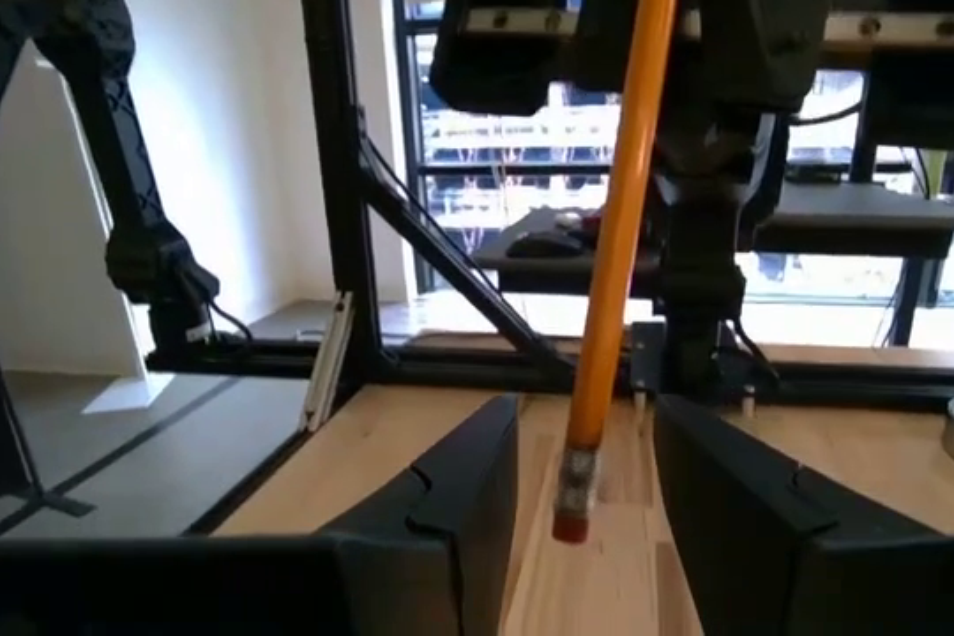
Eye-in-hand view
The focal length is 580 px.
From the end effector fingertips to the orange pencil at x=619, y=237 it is 1.3 in.
